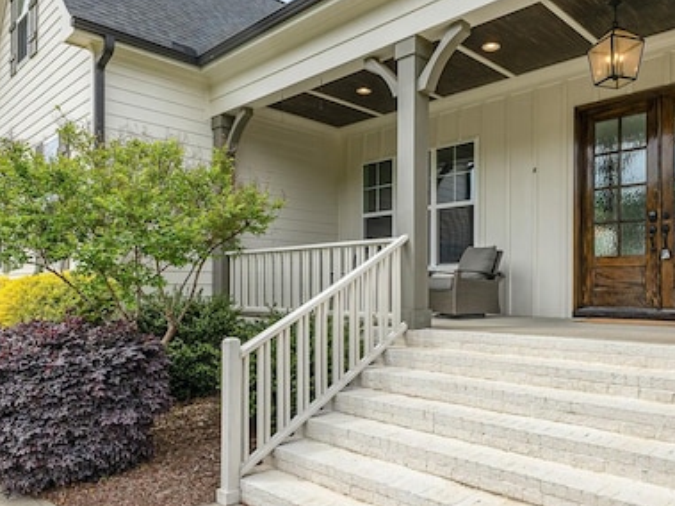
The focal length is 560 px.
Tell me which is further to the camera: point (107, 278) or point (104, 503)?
point (107, 278)

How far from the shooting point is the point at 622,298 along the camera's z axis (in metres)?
5.30

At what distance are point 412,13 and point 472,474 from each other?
380cm

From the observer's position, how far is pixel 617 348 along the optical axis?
3257 mm

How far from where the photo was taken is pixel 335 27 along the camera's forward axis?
5661 millimetres

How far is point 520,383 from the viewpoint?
339 centimetres

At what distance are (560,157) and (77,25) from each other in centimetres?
524

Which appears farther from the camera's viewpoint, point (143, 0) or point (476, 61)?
point (143, 0)

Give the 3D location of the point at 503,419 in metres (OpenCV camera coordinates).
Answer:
(0.94, 0.94, 3.05)

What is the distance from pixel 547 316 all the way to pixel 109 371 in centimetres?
425

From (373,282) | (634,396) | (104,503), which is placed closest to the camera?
(634,396)

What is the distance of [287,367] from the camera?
365cm

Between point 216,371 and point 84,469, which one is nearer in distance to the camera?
point 84,469

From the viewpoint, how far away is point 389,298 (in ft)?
14.8

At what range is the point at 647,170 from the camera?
524 cm

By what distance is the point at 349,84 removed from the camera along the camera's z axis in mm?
6803

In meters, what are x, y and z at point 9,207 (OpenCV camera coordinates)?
(-2.38, -0.32, 4.54)

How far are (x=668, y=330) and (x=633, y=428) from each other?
1.83 metres

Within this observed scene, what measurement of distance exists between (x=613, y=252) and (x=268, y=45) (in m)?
4.24

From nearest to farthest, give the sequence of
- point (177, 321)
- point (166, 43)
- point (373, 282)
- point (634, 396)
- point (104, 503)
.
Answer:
point (634, 396) → point (104, 503) → point (373, 282) → point (177, 321) → point (166, 43)

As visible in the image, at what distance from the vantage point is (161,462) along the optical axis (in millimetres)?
4081

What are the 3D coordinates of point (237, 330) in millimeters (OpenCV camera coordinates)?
(-1004, 817, 6012)

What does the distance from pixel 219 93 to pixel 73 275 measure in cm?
345
